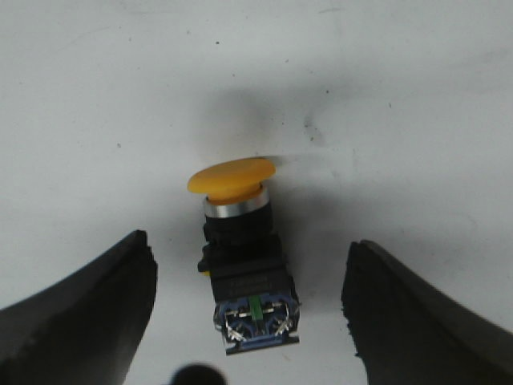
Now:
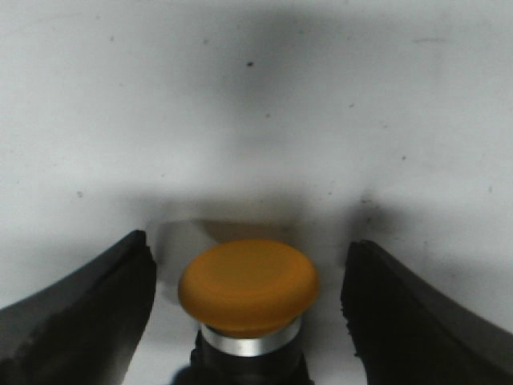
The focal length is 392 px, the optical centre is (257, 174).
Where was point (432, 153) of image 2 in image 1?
[346, 87]
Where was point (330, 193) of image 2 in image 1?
[284, 123]
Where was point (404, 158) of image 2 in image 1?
[328, 93]
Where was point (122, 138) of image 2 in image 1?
[144, 104]
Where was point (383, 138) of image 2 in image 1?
[312, 82]
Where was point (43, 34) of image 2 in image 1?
[91, 45]
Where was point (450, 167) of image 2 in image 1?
[360, 95]
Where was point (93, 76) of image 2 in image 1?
[123, 67]
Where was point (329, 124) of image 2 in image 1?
[276, 77]
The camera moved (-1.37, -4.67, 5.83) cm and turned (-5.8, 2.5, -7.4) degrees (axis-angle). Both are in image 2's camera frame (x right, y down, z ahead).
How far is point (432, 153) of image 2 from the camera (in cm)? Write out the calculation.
In image 1: (346, 87)
Lens distortion: small
With the camera's turn undone = (346, 87) rotated by (5.8, -2.5, 7.4) degrees = (344, 57)
Disparity in y = 57 - 153 = -96 px
Pixels from centre = 57 - 174 = -117 px
Depth = (focal length * move down - pixels from centre * move ahead) / disparity = (392 * (-4.67) - (-117) * 5.83) / (-96) = (-1830.64 - (-682.11)) / (-96) = -1148.53 / (-96) = 12.0 cm
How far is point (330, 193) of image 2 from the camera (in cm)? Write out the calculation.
In image 1: (284, 123)
Lens distortion: small
With the camera's turn undone = (284, 123) rotated by (5.8, -2.5, 7.4) degrees = (276, 85)
Disparity in y = 85 - 193 = -108 px
Pixels from centre = 85 - 174 = -89 px
Depth = (focal length * move down - pixels from centre * move ahead) / disparity = (392 * (-4.67) - (-89) * 5.83) / (-108) = (-1830.64 - (-518.87)) / (-108) = -1311.77 / (-108) = 12.1 cm
